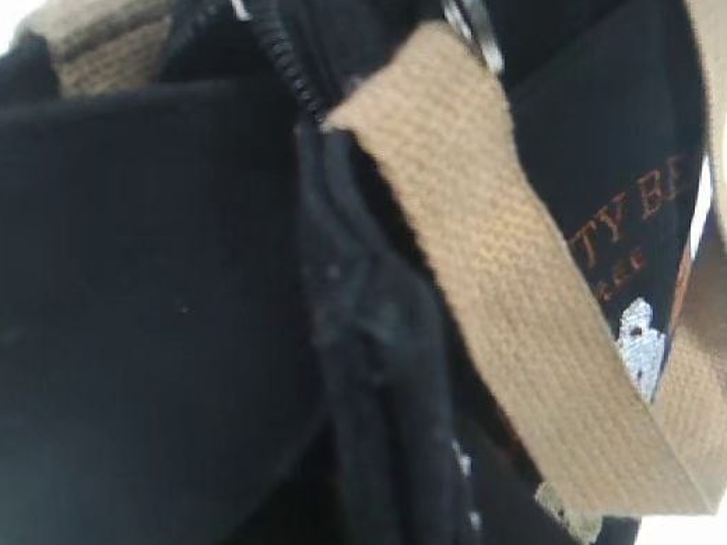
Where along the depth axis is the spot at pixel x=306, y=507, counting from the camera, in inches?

About 3.2 inches from the camera.

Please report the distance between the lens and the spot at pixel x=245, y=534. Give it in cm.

That's 7.7 centimeters.

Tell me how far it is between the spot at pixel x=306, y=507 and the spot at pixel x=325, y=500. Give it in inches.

My estimate is 0.1 inches.

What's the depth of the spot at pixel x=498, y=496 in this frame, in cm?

The depth is 8.4 centimeters.

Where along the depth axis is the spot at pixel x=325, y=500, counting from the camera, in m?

The spot at pixel x=325, y=500 sits about 0.083 meters away.

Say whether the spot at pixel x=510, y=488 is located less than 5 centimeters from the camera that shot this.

Nope.

